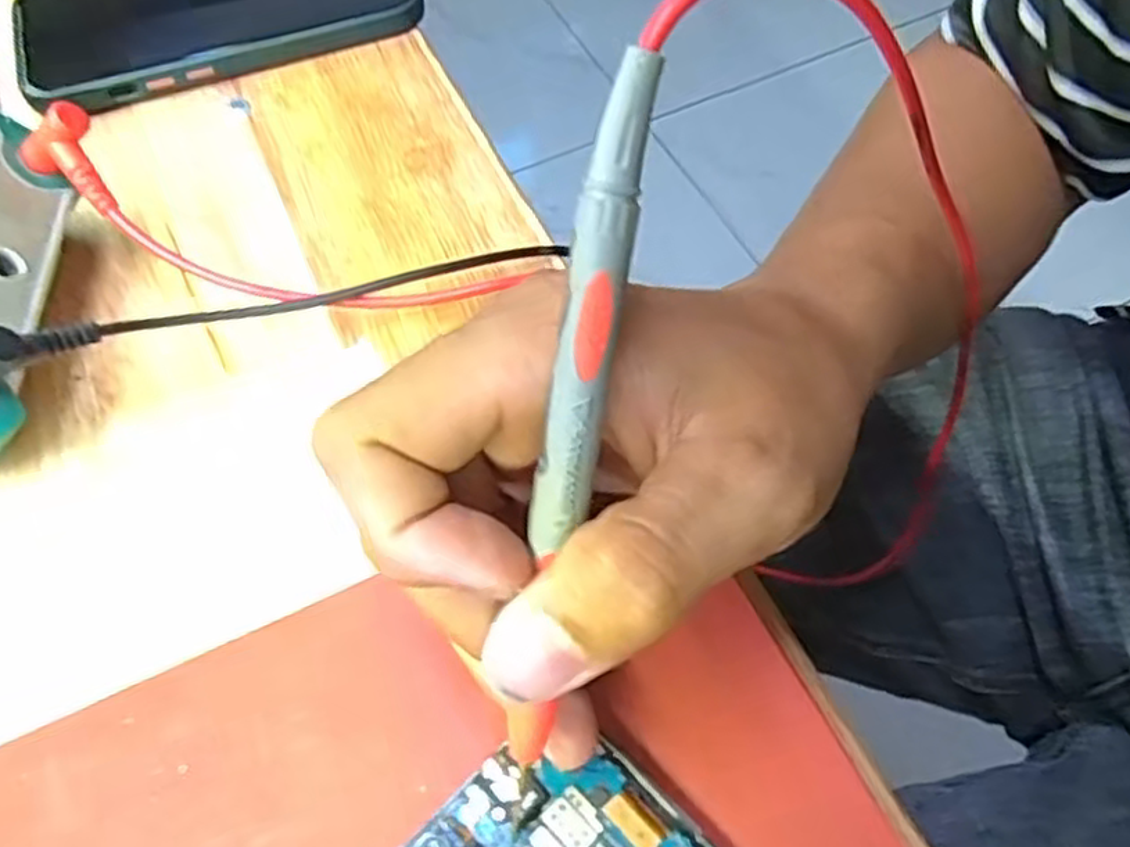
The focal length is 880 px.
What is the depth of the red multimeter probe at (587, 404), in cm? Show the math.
Endpoints: (638, 43), (517, 760)
True span ≈ 13.1 cm
Apparent span = √((638 - 517)² + (760 - 43)²) = 727 px
Distance from the camera = focal length · true span / apparent span = 880 · 13.1 / 727 = 15.9 cm
